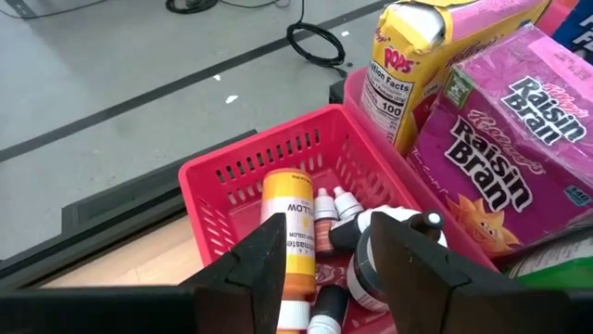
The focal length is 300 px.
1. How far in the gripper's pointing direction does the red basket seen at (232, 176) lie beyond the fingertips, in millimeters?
90 millimeters
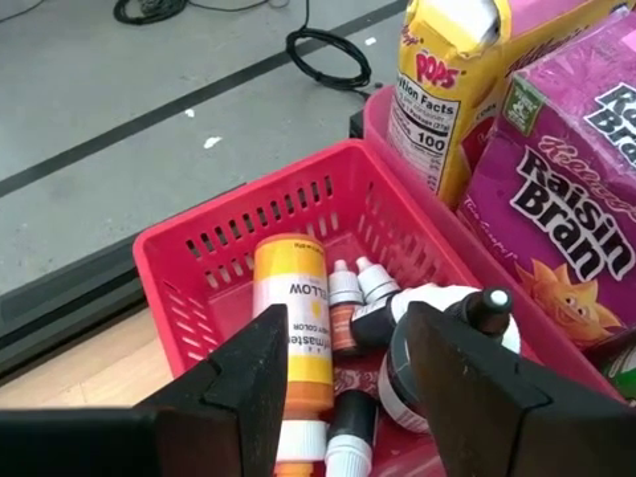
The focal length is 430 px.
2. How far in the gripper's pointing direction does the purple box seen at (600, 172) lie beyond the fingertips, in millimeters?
11 millimeters
